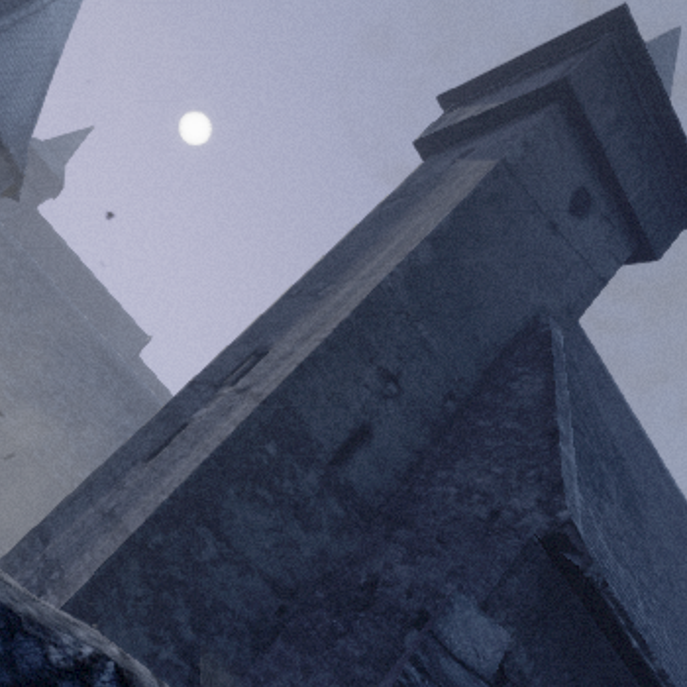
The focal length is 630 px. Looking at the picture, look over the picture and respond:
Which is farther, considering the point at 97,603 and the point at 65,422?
the point at 65,422

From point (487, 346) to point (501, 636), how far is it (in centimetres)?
471

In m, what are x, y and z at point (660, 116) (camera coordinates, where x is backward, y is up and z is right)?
(-11.94, 3.99, 5.50)

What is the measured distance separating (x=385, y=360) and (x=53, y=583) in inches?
207

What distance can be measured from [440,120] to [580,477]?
8395 mm

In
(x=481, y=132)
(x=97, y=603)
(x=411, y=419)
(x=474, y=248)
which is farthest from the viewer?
(x=481, y=132)

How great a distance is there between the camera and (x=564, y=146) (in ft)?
36.6

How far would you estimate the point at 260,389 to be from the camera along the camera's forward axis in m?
8.47

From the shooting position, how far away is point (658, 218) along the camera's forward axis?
40.0 feet

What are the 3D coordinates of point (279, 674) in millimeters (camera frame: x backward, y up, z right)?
(-7526, -4031, -799)

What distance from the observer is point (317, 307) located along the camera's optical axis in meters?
9.95

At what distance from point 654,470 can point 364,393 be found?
27.3 feet

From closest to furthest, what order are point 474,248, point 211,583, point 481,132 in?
1. point 211,583
2. point 474,248
3. point 481,132

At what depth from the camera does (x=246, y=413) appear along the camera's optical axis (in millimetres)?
8074

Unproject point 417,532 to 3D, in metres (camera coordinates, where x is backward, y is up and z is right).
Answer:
(-8.21, -2.45, 0.91)

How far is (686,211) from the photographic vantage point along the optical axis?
12.7 m

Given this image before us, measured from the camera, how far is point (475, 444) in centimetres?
905

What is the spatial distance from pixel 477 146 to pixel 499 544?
24.8 ft

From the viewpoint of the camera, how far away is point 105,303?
43.6 metres

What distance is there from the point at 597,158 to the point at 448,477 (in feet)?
21.0

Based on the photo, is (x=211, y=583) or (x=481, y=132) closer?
(x=211, y=583)

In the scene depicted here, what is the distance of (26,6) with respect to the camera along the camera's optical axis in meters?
13.1

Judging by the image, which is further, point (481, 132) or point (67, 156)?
point (67, 156)
